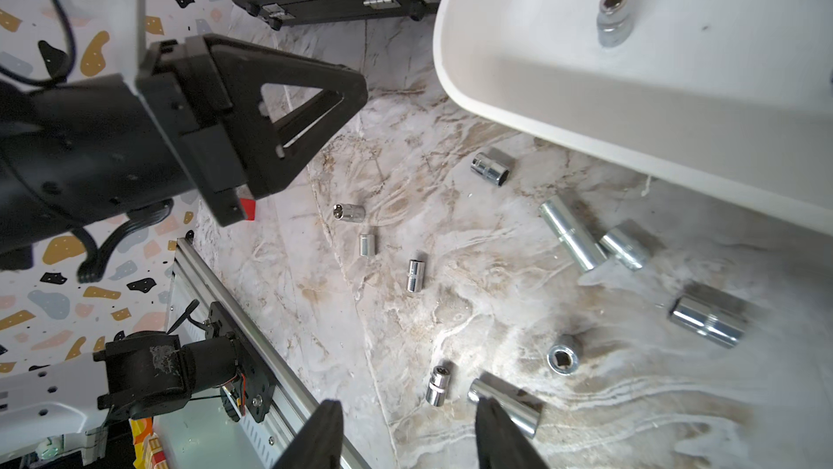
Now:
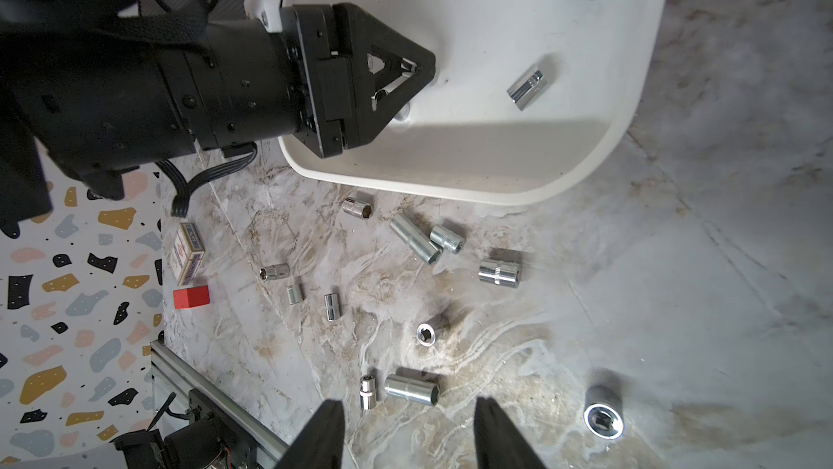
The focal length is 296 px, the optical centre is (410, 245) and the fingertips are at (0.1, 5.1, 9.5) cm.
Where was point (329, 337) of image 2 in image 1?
[398, 307]
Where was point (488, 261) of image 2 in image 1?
[694, 300]
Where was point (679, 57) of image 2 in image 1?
out of view
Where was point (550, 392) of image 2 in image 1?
out of view
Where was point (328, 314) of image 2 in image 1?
[408, 282]
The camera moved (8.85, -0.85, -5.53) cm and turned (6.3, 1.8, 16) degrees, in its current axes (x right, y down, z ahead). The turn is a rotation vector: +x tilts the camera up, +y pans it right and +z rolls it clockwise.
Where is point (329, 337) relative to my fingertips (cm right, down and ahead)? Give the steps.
Same point in image 1: (398, 307)
Lens distortion: small
Corrected for the turn = (398, 307) rotated by (-6.3, -1.8, -16) degrees = (411, 344)
Parallax in x = 411 − 329 = 82 px
Pixels from centre = 411 − 410 = 1 px
Depth = (focal length × move right − pixels from centre × move ahead) ÷ parallax = (296 × 8.85 − 1 × (-5.53)) ÷ 82 = (2619.6 − (-5.53)) ÷ 82 = 2625.13 ÷ 82 = 32.0 cm
Right of the camera ≈ -8.8 cm
Down from the camera ≈ 9.4 cm
Offset = (right, down, depth) − fingertips = (-8.8, 9.4, 32.0) − (0.1, 5.1, 9.5) = (-8.9, 4.3, 22.5) cm
Between the fingers? no
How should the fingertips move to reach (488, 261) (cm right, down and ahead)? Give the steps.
Same point in image 1: (694, 300)
Lens distortion: small
Corrected for the turn = (694, 300) rotated by (-6.3, -1.8, -16) degrees = (688, 253)
Parallax in x = 688 − 488 = 200 px
Pixels from centre = 688 − 410 = 278 px
Depth = (focal length × move right − pixels from centre × move ahead) ÷ parallax = (296 × 8.85 − 278 × (-5.53)) ÷ 200 = (2619.6 − (-1537.34)) ÷ 200 = 4156.94 ÷ 200 = 20.8 cm
Right of the camera = (x − centre x) × depth ÷ focal length = (488 − 410) × 20.8 ÷ 296 = 5.5 cm
Down from the camera = (y − centre y) × depth ÷ focal length = (261 − 245) × 20.8 ÷ 296 = 1.1 cm
Offset = (right, down, depth) − fingertips = (5.5, 1.1, 20.8) − (0.1, 5.1, 9.5) = (5.4, -4.0, 11.3) cm
Between the fingers? no
